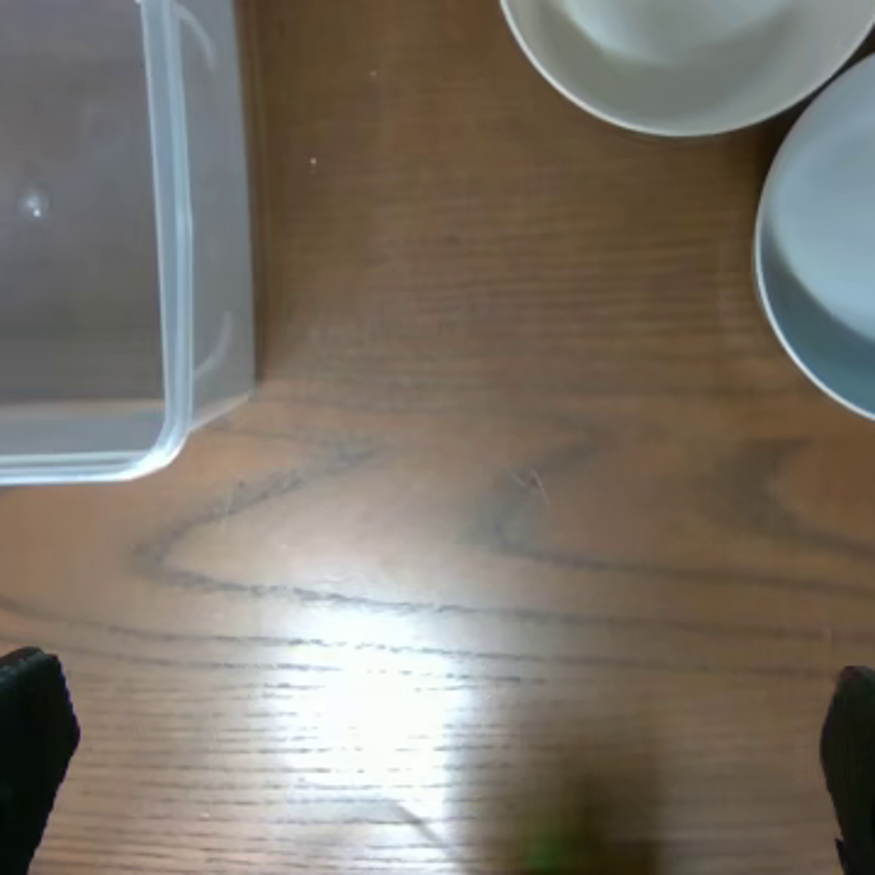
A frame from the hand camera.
How big is the sideways gap from the hand to the white bowl @ [681, 69], and which way? 0.085m to the right
Would the white bowl @ [681, 69] remain out ahead of the end effector after it moves 0.1m forward? True or false? True
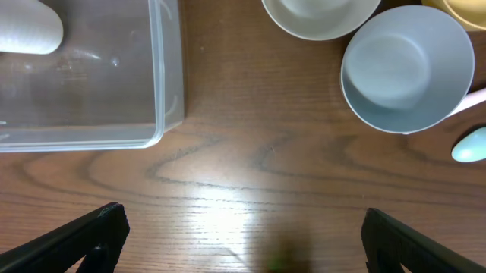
How big is the sideways gap from the hand to the white bowl @ [317, 20], and which way? 0.085m to the right
Would the white bowl @ [317, 20] remain out ahead of the end effector after it moves 0.55m forward? True or false? False
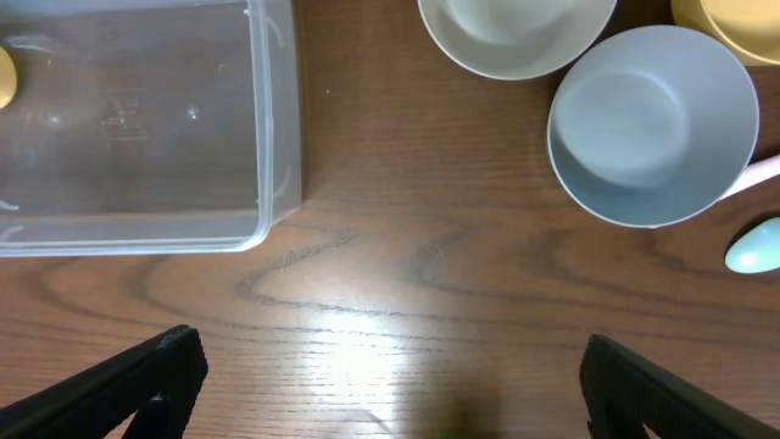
How big is the sideways gap from the hand to the yellow bowl @ [740, 22], and which way? 0.235m to the right
Would the yellow bowl @ [740, 22] remain out ahead of the end effector after it moves 0.17m forward? True or false? True
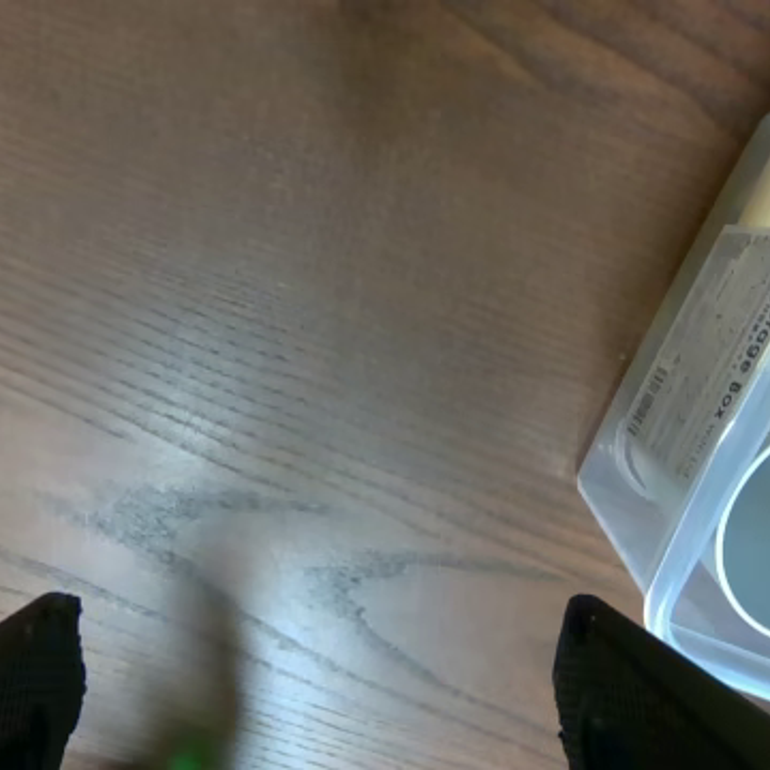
How big is the sideways gap from the hand to the printed label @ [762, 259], and which way? 0.138m to the right
Would the printed label remain out ahead of the end effector after it moves 0.28m forward? True or false? False
